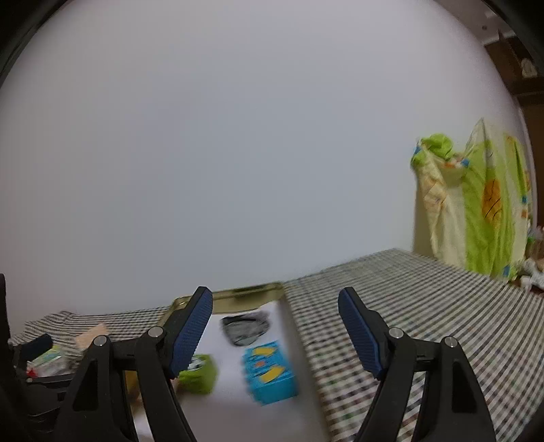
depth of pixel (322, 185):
45.4 cm.
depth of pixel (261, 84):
38.5 cm.
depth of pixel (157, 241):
40.1 cm.
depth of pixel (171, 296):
42.1 cm.
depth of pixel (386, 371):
5.3 cm.
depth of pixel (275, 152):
42.2 cm.
